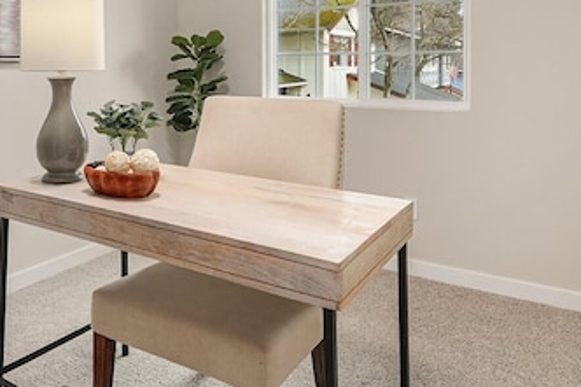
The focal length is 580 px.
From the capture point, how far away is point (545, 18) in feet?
9.53

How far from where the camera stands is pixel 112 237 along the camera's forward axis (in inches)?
56.3

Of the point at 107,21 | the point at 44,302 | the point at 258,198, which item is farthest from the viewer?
the point at 107,21

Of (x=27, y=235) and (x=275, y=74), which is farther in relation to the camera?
(x=275, y=74)

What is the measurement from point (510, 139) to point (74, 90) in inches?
88.2

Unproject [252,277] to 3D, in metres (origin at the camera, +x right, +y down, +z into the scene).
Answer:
(-0.08, 0.17, 1.23)

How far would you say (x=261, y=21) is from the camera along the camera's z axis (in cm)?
354

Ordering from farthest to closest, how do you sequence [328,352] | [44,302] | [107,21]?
1. [107,21]
2. [44,302]
3. [328,352]

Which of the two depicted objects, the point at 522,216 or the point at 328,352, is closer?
the point at 328,352

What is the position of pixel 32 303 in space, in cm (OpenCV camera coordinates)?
(-122, 53, 266)

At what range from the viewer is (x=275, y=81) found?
12.0 ft

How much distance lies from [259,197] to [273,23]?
7.35ft

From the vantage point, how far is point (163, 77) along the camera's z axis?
12.3 feet

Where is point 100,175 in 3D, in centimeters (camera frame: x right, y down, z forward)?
(-52, -5, 155)

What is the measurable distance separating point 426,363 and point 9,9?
2360 mm

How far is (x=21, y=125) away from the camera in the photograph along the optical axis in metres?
2.71

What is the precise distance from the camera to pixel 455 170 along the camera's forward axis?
10.6 feet

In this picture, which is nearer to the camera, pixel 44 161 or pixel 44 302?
pixel 44 161

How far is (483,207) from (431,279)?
0.48 m

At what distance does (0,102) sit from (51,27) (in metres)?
1.22

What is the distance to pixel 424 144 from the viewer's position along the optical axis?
10.7ft

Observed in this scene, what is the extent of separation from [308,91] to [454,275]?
4.23 ft

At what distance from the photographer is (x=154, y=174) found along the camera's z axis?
1545 millimetres
